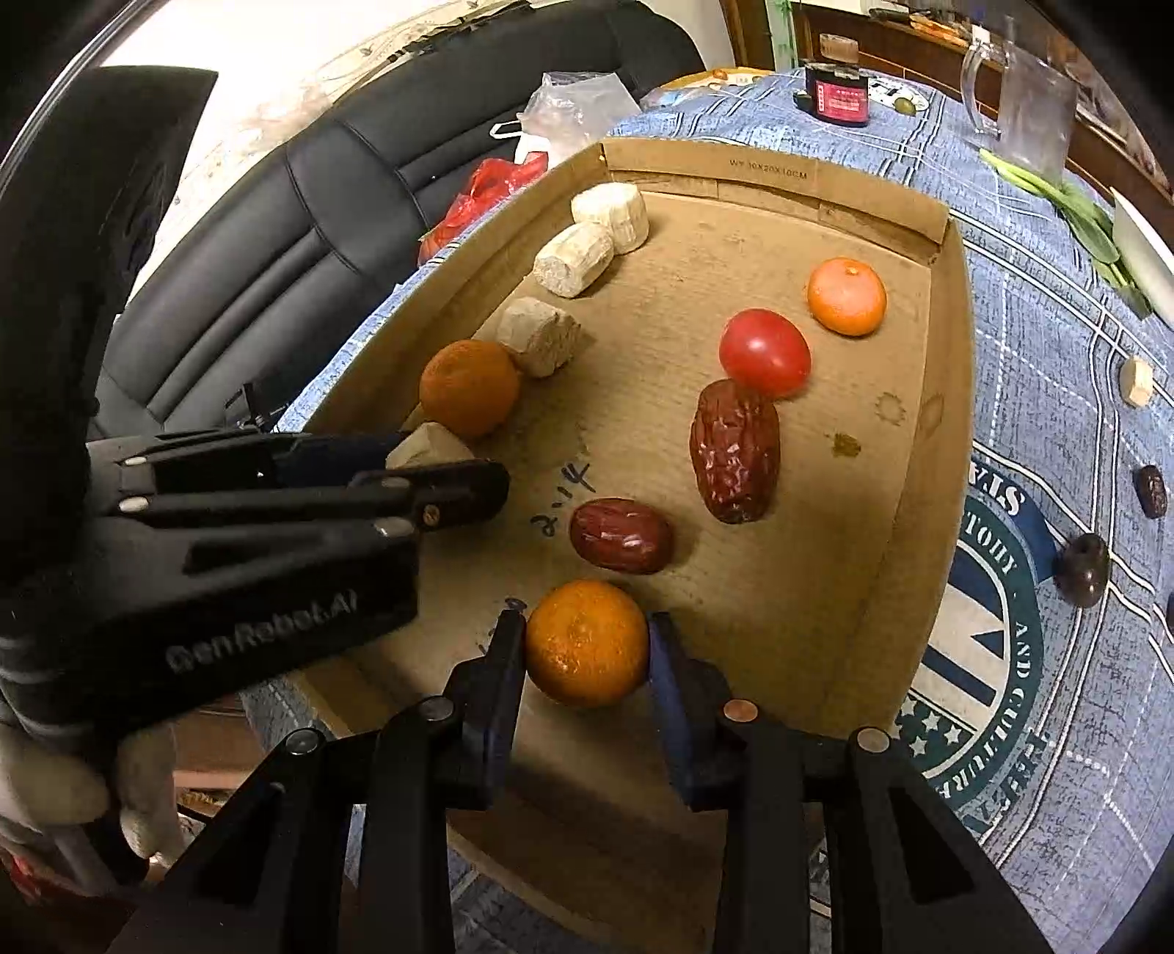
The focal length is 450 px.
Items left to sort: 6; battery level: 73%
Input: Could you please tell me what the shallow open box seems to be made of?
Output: It seems to be made of brown cardboard.
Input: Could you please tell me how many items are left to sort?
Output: There are 6 items left to sort.
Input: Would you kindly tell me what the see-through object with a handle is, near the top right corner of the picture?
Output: It is a clear jug.
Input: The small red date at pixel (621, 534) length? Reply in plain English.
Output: Judging from the image, the small red date at pixel (621, 534) is about 3.1 centimeters long.
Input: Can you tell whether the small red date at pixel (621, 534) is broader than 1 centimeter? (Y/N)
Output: Y
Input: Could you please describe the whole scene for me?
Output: A black gripper is holding an orange citrus fruit over a shallow open box that contains more fruit and some pale chunks. The box rests on a blue patterned tablecloth, with a second black gripper reaching in from the left. A black padded seat, plastic bags, a jar and a clear jug can be seen around the table.
